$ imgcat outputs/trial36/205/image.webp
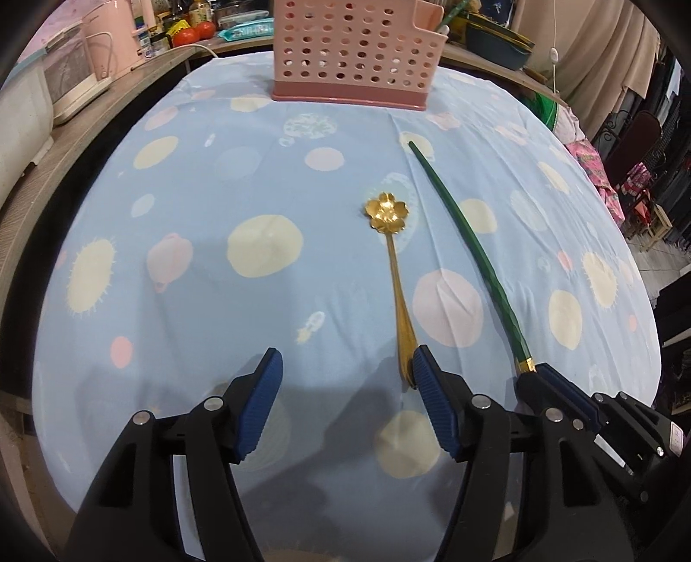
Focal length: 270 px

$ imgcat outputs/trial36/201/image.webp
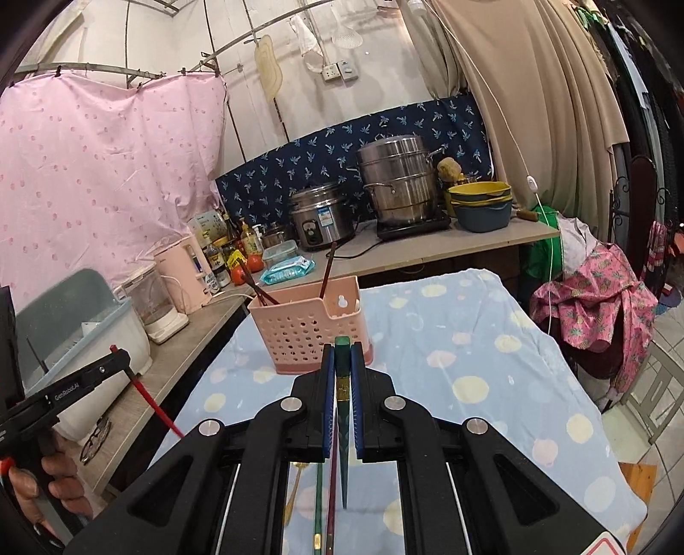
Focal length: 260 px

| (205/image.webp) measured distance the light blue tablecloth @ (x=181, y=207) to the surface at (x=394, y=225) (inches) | 6 |
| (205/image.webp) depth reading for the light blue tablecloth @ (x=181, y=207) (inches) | 6 |
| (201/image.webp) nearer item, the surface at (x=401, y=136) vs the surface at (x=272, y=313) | surface at (x=272, y=313) |
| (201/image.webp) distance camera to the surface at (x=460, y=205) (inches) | 32 |
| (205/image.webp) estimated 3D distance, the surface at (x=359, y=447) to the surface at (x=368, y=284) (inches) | 3 |
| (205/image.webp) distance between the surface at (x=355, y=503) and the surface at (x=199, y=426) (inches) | 3 |
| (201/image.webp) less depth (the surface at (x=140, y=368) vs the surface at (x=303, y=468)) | surface at (x=303, y=468) |
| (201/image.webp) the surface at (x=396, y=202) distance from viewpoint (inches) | 36 |
